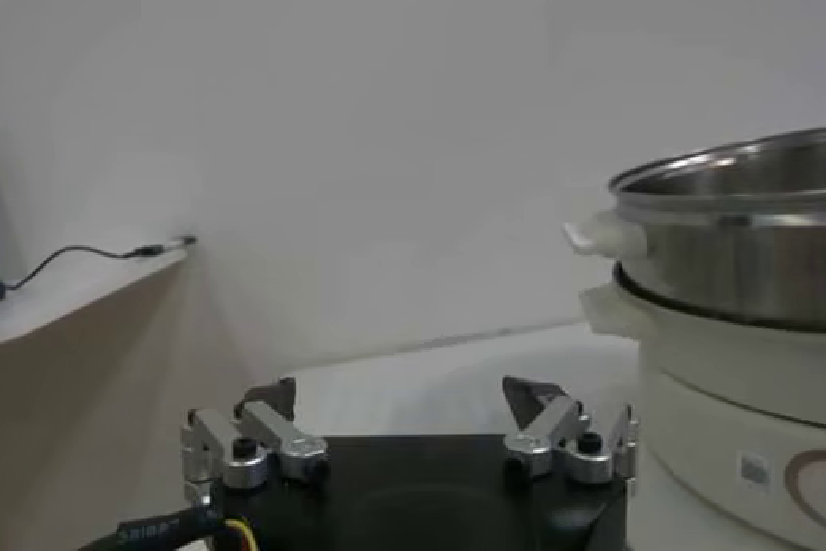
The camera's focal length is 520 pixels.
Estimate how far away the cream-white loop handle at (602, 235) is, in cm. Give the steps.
Actual size ≈ 5.2 cm
Endpoints: (565, 235), (644, 235)
Size in the image = 644 − 565 = 79 px
Distance from the camera = focal length × actual size ÷ size in the image = 520 × 5.2 ÷ 79 = 34.2 cm
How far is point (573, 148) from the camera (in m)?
0.66
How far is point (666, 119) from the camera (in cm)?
63.5
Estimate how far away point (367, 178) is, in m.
0.69
